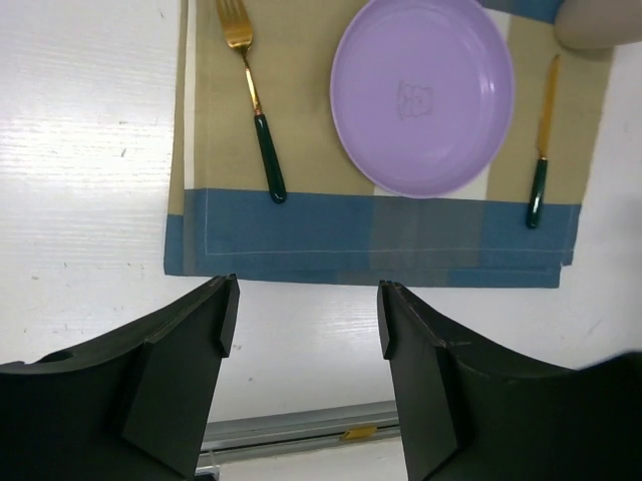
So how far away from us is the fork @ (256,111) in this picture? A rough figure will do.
357 mm
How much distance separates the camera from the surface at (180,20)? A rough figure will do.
330 mm
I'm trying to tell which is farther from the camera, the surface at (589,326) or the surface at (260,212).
the surface at (589,326)
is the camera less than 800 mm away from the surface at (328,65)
yes
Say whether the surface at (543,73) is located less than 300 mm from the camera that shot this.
no
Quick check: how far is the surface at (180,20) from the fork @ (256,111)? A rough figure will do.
96 mm
